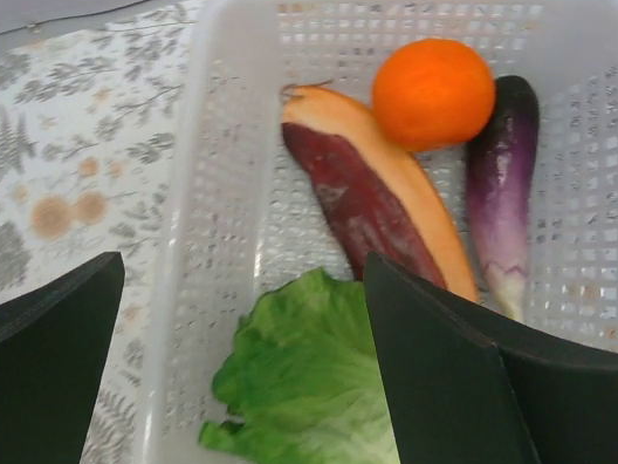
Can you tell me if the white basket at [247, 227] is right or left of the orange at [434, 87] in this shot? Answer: left
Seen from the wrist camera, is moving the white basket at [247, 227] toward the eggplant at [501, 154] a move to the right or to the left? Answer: right
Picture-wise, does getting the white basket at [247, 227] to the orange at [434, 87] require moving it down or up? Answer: up
